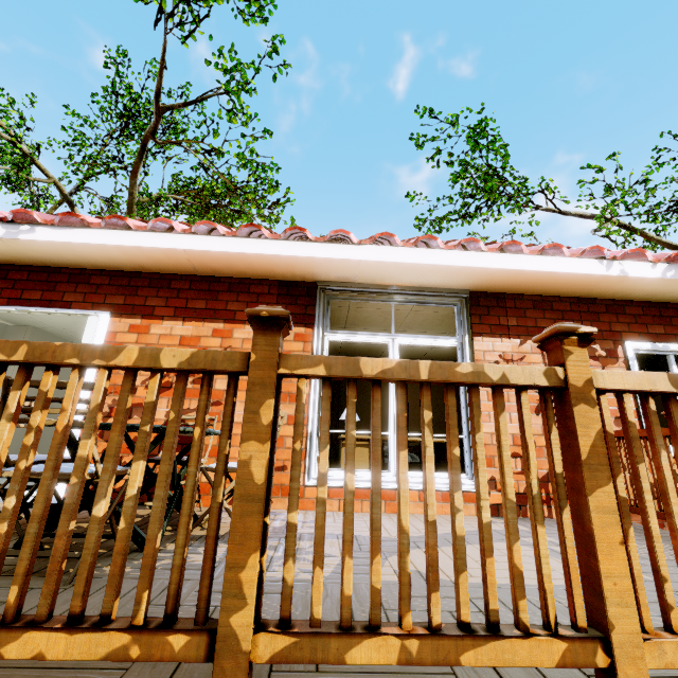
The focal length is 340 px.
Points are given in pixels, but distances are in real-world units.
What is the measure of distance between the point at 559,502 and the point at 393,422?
2985mm

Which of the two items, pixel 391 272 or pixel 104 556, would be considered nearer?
pixel 104 556

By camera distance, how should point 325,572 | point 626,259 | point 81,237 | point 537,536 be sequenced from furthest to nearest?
point 626,259 > point 81,237 > point 325,572 > point 537,536

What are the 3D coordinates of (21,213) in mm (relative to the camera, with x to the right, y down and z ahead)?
(-3614, -1430, 3861)

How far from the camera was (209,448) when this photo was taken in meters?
3.56

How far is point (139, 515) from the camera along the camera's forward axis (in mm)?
3090

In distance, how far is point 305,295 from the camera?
4.38 metres

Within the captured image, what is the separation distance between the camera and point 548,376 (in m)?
1.14

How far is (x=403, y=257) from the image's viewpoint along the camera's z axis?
3896mm

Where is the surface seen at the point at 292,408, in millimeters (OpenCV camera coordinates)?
(-535, 806, 3938)

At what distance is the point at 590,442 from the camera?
3.51 ft

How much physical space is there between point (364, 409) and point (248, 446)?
786 centimetres

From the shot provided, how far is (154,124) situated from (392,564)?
14081 millimetres

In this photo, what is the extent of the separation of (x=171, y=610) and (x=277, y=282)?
3.81 metres

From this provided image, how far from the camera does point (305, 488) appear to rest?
369 cm

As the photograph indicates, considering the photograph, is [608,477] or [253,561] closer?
[253,561]

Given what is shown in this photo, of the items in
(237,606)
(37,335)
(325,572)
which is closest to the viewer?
(237,606)

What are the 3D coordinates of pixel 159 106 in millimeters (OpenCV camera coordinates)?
(-5702, -7385, 10766)

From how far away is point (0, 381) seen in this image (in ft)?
3.53

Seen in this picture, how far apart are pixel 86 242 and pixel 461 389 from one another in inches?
182

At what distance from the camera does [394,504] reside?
369 centimetres

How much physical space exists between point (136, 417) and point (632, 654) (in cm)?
423

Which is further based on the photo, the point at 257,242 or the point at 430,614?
the point at 257,242
